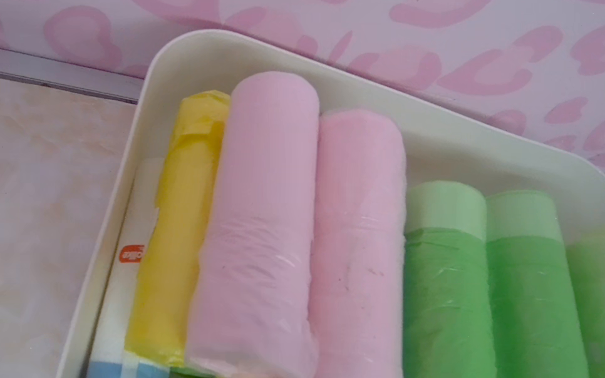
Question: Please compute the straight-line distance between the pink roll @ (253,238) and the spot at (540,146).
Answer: The straight-line distance between the pink roll @ (253,238) and the spot at (540,146) is 26.4 cm.

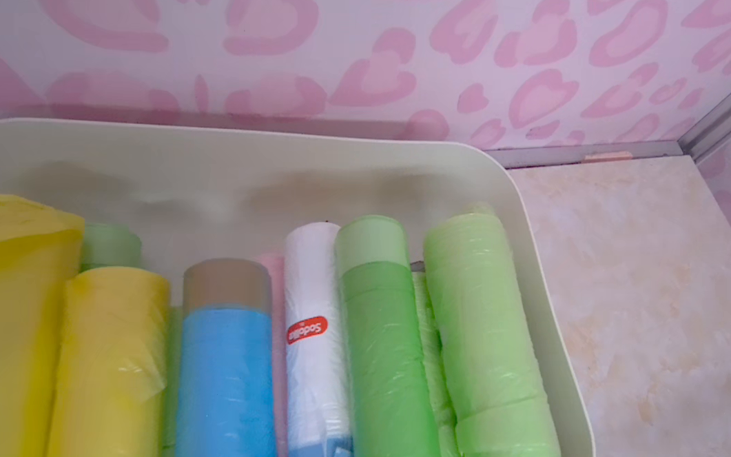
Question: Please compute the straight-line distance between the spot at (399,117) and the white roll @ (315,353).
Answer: The straight-line distance between the spot at (399,117) and the white roll @ (315,353) is 23.1 cm.

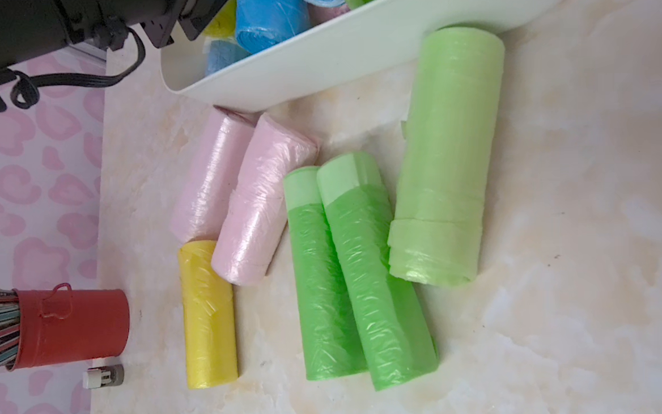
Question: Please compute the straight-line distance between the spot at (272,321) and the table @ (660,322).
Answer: The straight-line distance between the spot at (272,321) and the table @ (660,322) is 29.2 cm.

